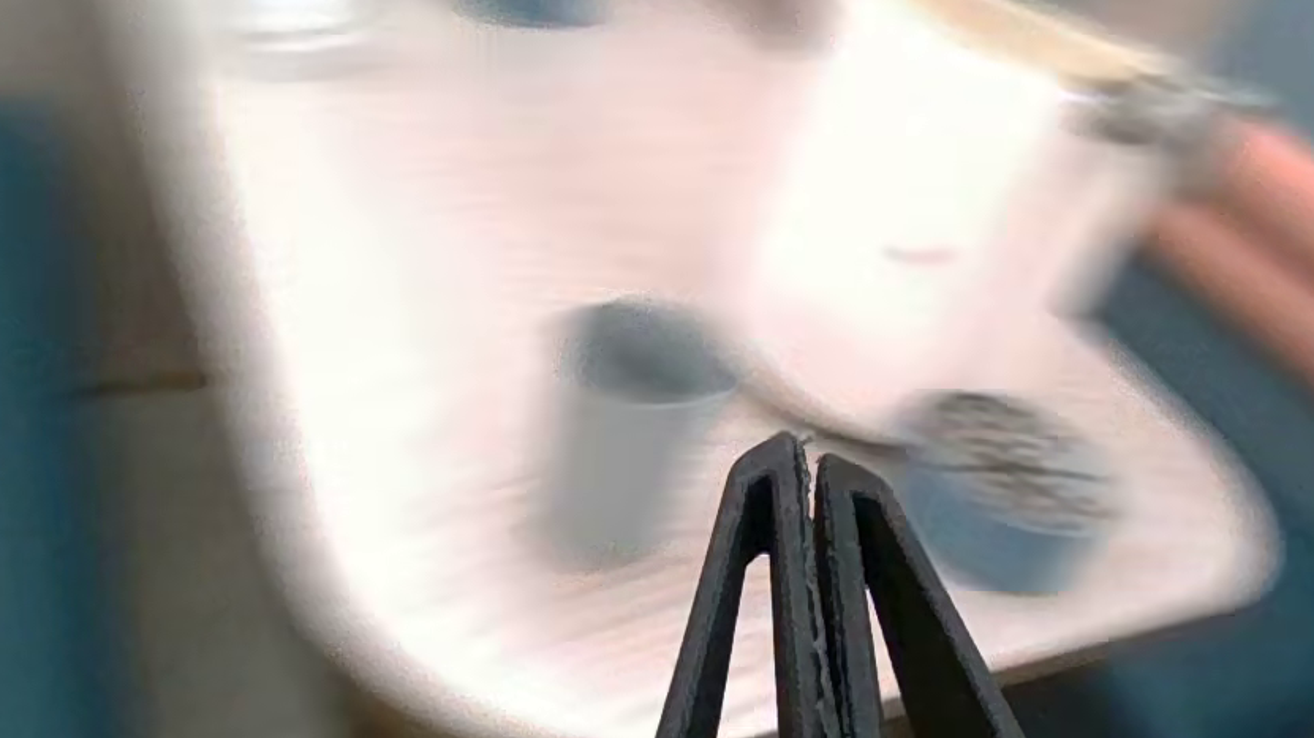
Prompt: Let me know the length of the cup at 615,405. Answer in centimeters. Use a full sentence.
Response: Physically, the cup at 615,405 is about 12.8 centimetres in length.

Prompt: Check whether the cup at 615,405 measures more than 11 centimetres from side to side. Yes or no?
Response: No

